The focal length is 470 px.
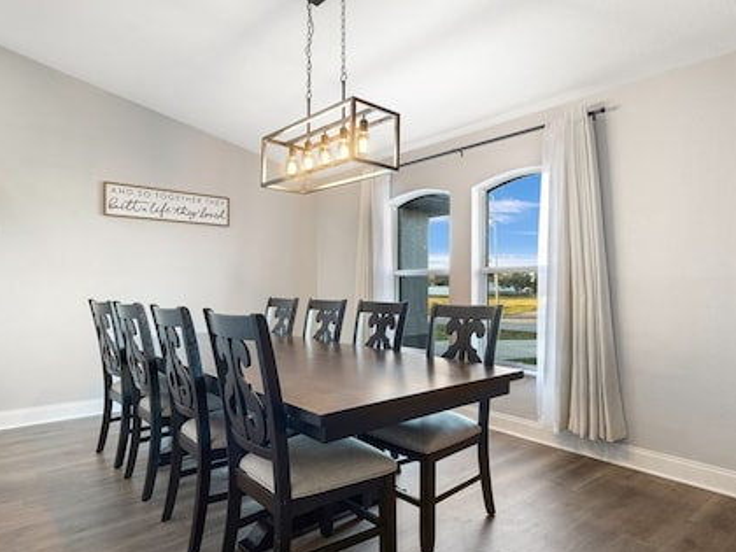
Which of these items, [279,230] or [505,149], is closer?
[505,149]

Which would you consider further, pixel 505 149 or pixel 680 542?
pixel 505 149

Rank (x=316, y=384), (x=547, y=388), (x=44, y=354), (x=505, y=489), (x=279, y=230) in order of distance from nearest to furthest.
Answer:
(x=316, y=384) < (x=505, y=489) < (x=547, y=388) < (x=44, y=354) < (x=279, y=230)

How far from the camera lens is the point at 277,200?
5381mm

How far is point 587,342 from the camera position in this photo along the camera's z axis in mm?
2902

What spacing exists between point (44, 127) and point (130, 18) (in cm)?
148

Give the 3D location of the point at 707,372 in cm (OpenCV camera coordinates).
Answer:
(193, 55, 249)

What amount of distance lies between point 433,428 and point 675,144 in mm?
2183

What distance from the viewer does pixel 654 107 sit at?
2741 millimetres

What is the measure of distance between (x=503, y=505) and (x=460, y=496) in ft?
0.77

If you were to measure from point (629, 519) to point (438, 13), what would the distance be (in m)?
2.83

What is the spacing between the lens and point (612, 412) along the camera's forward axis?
2.79 metres

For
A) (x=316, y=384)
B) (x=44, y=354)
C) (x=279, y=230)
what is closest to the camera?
(x=316, y=384)

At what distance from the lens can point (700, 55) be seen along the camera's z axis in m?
2.51

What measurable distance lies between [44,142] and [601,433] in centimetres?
474

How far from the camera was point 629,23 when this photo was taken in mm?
2399

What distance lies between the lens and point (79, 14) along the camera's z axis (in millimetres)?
3302

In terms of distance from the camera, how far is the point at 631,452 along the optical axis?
2.79 meters

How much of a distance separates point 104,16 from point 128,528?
306cm

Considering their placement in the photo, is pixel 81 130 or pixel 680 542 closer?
pixel 680 542

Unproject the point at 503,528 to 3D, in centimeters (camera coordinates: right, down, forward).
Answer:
(64, 118, 212)

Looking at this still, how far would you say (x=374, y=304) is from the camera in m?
3.19

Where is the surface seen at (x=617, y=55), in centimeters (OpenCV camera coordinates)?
(146, -128, 266)
